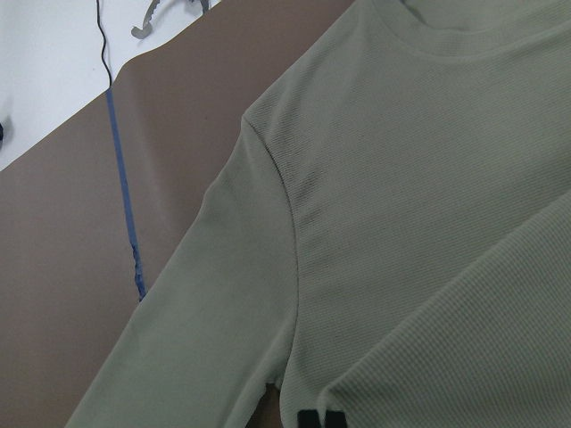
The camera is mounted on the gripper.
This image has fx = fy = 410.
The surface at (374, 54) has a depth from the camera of 326 millimeters.
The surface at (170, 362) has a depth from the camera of 367 millimeters.
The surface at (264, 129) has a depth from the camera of 363 millimeters.
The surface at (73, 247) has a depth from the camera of 464 millimeters.
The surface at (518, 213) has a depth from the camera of 255 millimeters.
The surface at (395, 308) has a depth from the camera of 279 millimeters.
